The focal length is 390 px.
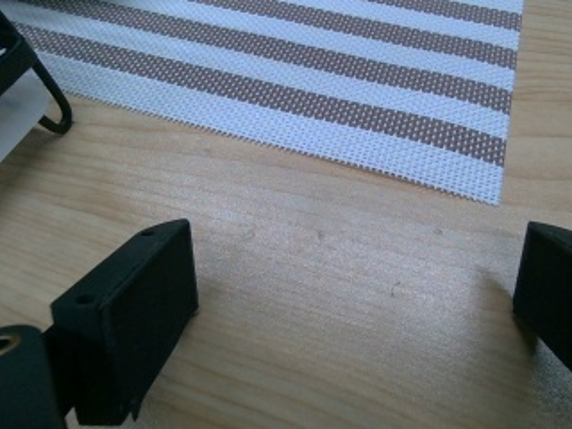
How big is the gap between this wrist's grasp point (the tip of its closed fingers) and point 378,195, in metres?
0.017

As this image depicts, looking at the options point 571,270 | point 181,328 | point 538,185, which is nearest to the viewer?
point 571,270

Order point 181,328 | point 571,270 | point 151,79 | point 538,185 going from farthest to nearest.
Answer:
point 151,79 → point 538,185 → point 181,328 → point 571,270

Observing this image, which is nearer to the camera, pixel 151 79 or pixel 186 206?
pixel 186 206

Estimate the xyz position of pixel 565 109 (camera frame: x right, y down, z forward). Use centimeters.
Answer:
(9.6, -3.6, 12.4)

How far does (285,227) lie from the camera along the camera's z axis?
112 mm

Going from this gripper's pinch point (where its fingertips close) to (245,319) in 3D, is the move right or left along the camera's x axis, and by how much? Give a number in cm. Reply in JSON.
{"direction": "left", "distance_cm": 2.9}

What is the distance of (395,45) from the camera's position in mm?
143

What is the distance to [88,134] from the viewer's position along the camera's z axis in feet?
0.440

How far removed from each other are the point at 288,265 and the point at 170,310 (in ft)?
0.119

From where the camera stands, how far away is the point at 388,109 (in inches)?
5.06

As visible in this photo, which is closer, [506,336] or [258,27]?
[506,336]

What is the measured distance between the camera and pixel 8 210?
122 millimetres

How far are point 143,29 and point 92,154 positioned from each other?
0.199ft

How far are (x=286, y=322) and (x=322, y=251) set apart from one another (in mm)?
22

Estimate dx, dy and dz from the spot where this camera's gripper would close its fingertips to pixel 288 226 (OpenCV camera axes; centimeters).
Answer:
(-1.8, -0.5, 0.1)

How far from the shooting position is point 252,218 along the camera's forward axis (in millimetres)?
114

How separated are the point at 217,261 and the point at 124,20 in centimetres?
11.5

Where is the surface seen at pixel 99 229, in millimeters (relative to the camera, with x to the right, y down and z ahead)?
(-53, 4, 116)

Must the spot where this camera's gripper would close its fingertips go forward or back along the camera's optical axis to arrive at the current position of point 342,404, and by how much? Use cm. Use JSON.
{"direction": "back", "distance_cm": 2.3}

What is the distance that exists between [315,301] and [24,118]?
0.323 feet

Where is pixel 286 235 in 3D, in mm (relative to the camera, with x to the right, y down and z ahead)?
(1, 6, 110)

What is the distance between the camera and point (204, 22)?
0.516ft

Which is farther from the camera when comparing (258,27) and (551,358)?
(258,27)

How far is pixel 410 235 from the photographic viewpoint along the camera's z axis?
107 mm

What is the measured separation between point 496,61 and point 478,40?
0.013 metres

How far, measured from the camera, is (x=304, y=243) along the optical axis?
0.109m
